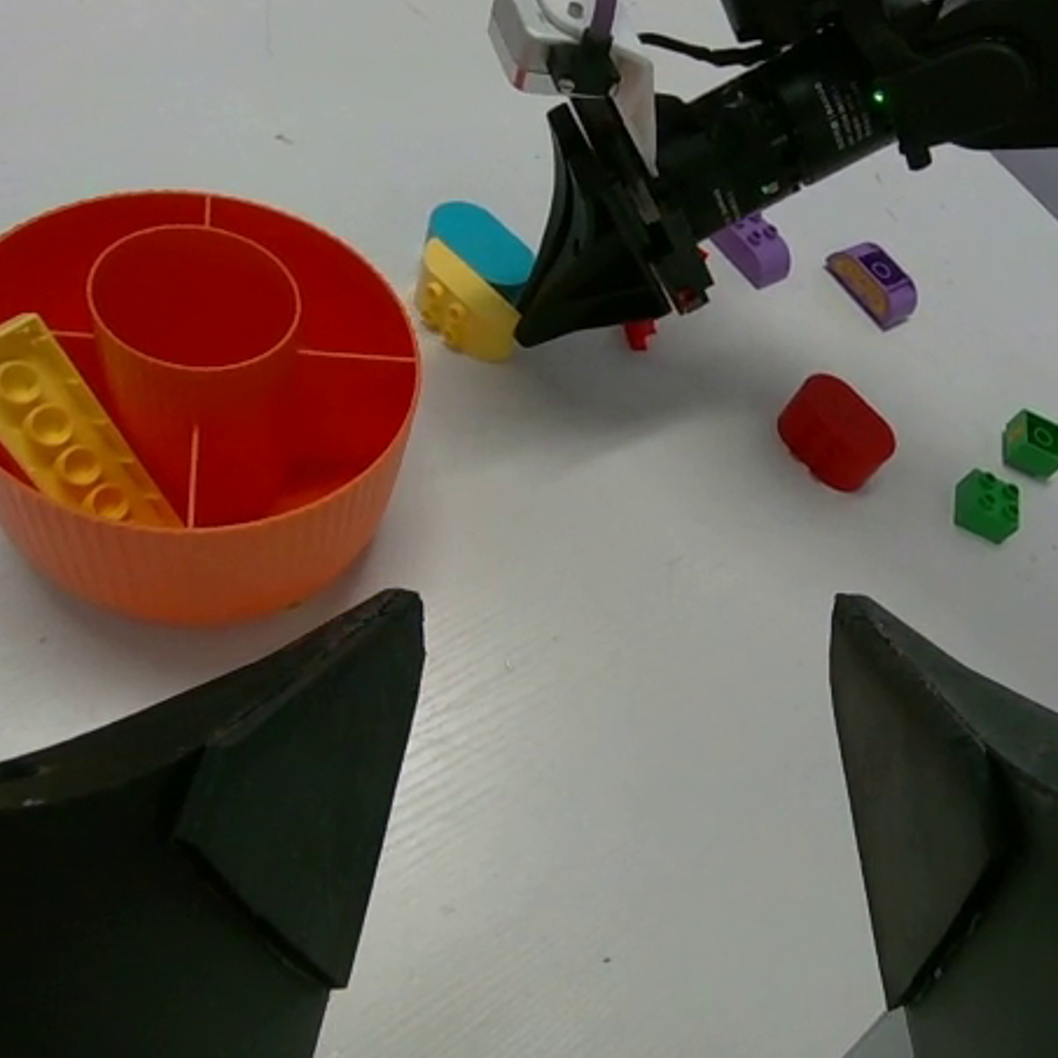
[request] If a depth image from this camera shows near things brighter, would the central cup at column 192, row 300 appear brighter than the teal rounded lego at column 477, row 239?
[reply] yes
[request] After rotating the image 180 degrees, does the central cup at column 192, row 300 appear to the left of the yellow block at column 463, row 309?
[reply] no
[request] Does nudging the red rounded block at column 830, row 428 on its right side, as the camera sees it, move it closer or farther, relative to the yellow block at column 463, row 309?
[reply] closer
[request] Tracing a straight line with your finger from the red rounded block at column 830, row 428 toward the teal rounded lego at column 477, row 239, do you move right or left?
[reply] left
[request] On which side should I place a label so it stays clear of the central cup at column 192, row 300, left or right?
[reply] right
